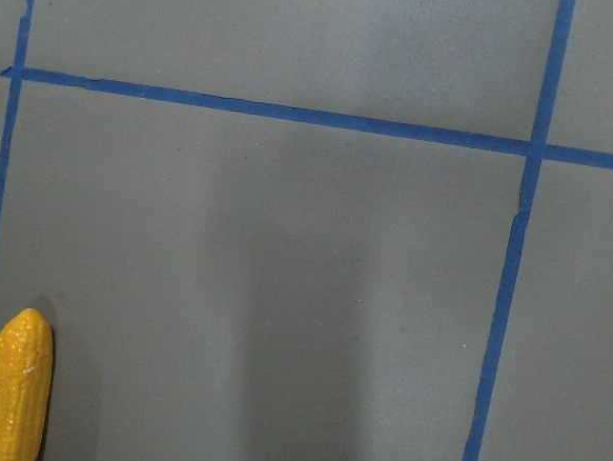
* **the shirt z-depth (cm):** Not in view.
